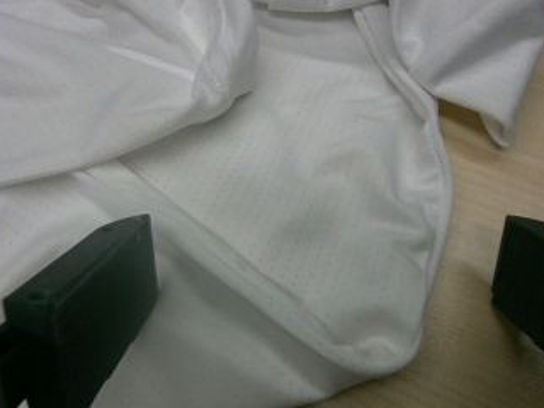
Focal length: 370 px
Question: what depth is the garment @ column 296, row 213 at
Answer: 10.1 cm.

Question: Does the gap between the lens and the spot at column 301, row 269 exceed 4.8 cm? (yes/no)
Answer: Yes.

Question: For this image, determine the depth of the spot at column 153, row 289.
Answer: 8.8 cm.

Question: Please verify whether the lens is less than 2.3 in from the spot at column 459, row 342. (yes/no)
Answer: No.

